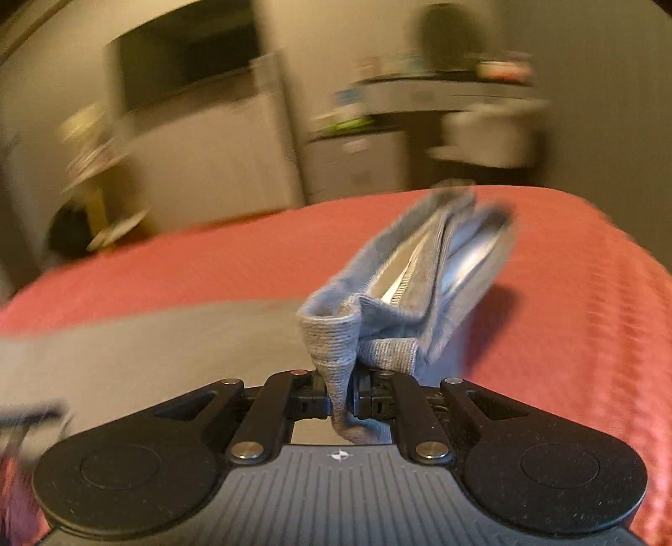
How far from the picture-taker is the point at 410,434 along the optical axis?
63mm

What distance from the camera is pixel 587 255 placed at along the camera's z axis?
36.3 cm

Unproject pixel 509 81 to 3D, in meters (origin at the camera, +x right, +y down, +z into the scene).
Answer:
(0.915, -1.123, 1.262)

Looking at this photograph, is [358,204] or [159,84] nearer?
[358,204]

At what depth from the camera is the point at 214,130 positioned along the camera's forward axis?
162.0cm

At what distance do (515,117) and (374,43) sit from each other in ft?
2.915

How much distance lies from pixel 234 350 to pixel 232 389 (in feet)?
0.772

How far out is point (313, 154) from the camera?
1370 millimetres

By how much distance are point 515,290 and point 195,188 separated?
1.949 meters

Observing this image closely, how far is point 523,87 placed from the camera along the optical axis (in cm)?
119.7

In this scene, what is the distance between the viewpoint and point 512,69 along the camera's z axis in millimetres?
1251

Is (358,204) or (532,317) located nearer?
(532,317)

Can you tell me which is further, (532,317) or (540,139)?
(540,139)

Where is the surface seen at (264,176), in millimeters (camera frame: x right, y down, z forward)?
(-467, -681, 1814)

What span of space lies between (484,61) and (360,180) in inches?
44.26

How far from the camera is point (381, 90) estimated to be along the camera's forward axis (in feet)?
4.049

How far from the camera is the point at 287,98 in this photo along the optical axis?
1411 mm

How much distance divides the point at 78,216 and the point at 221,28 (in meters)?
1.423

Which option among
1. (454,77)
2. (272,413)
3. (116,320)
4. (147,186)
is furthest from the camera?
(147,186)

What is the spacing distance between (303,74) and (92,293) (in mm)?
1537

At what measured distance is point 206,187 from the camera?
1.798m

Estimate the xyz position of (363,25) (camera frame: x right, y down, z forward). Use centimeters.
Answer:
(12.4, -143.2, 127.9)

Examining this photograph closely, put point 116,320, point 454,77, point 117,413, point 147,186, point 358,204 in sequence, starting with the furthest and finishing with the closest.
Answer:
point 147,186 > point 454,77 > point 358,204 > point 116,320 > point 117,413
